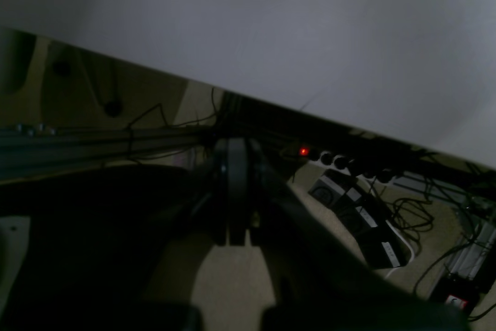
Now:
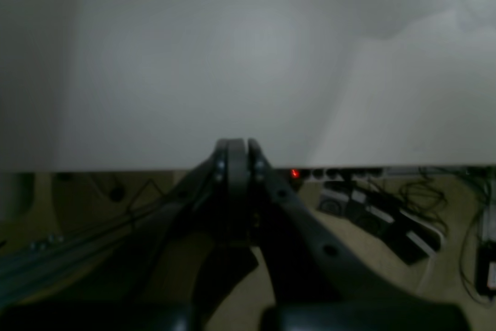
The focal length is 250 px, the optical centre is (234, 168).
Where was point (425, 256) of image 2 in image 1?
[389, 266]
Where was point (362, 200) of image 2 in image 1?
[355, 198]
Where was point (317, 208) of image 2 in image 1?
[310, 192]
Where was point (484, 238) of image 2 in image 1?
[452, 271]
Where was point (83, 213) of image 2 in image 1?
[72, 116]
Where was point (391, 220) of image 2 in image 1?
[374, 225]
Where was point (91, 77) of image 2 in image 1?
out of view
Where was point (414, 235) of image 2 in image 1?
[388, 246]
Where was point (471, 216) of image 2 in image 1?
[448, 247]
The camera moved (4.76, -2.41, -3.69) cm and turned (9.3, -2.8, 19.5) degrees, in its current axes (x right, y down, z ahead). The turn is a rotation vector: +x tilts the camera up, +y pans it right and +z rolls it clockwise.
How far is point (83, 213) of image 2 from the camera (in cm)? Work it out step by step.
Same point in image 1: (72, 116)
Lens distortion: small
Without the rotation = (72, 116) rotated by (-9.3, 2.8, -19.5) degrees = (88, 210)
Disparity in x = 88 - 83 = 5 px, too small to triangulate
Depth by eye ≈ 135.3 cm
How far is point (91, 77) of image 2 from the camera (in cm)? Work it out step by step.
Same point in image 1: out of view, so can't triangulate
Depth by eye ≈ 25.1 cm
